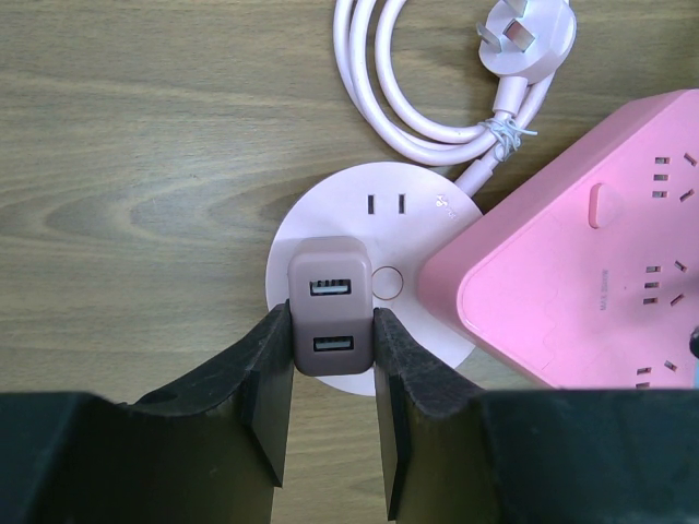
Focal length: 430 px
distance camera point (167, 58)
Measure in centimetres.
18.1 cm
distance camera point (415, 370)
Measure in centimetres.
8.8 cm
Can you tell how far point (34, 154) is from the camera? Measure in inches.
7.1 in
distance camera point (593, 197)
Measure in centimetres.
15.2 cm
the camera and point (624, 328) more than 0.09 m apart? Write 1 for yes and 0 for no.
1
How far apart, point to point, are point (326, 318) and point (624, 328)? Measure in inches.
4.7 in
